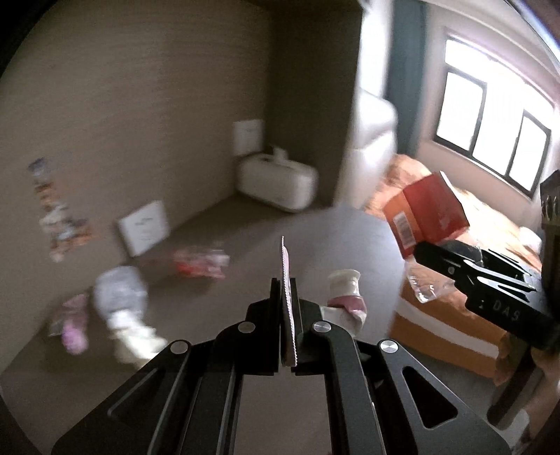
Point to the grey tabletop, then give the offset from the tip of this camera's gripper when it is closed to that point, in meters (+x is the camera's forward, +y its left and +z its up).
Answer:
(336, 238), offset (0.298, -0.115, 0.026)

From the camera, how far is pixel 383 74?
1428 millimetres

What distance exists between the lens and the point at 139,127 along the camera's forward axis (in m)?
0.256

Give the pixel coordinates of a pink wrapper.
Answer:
[72,324]

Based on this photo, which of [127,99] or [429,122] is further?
[429,122]

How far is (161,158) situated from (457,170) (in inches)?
99.21

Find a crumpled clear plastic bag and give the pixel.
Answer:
[121, 294]

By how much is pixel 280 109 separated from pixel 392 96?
194.3 centimetres

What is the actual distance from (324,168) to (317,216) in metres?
0.119

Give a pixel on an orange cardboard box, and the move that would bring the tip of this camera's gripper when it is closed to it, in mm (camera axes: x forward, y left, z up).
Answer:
(429, 212), offset (16, -123, 53)

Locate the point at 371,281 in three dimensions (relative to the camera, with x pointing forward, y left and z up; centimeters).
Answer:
(34.4, -15.8, -8.3)

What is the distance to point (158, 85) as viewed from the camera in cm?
24.2

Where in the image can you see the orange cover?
(490, 224)

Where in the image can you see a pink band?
(352, 304)

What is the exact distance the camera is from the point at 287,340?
0.072m

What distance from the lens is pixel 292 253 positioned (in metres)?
0.385

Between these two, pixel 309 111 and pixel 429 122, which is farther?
pixel 429 122

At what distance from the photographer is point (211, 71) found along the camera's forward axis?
1.006 ft

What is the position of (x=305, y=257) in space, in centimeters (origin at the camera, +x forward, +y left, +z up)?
(38.1, -4.4, -4.1)

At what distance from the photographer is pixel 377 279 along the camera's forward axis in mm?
349

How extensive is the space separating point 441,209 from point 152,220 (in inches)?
16.60

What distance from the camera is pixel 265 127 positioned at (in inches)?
20.22

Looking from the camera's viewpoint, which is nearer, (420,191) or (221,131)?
(420,191)
